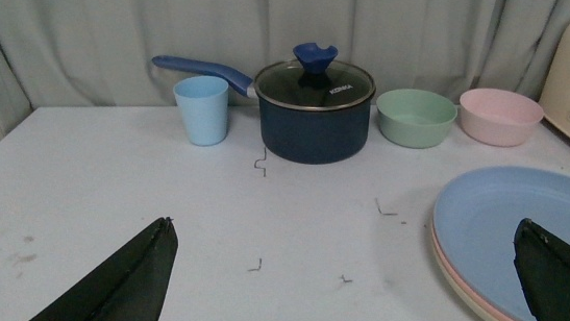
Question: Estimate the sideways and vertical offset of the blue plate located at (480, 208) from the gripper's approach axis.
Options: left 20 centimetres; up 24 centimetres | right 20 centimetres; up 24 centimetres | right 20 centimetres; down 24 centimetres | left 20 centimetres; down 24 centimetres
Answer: right 20 centimetres; down 24 centimetres

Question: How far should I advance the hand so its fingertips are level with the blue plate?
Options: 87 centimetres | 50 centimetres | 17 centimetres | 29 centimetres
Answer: 29 centimetres

